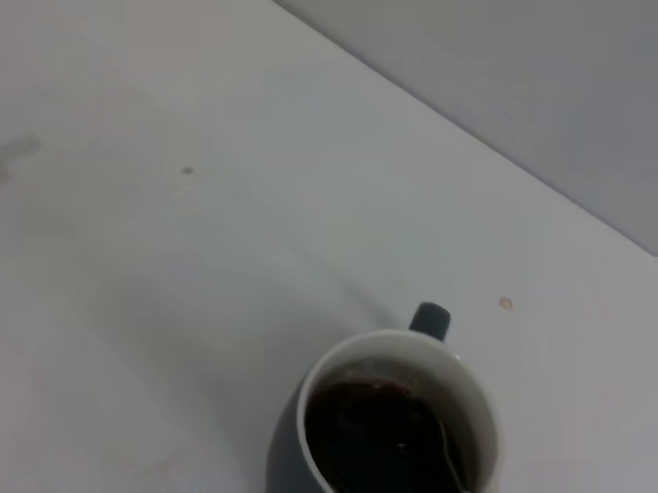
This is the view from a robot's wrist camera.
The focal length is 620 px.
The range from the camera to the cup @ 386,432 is 0.288 m.
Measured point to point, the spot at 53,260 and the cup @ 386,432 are 0.207 m apart.
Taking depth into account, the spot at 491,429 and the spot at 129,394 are 0.176 m apart.
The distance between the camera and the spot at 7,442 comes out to 0.290 m.
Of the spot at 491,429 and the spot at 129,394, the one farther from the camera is the spot at 129,394.
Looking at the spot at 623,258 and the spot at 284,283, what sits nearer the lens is the spot at 284,283.
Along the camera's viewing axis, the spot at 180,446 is 0.301 m out.
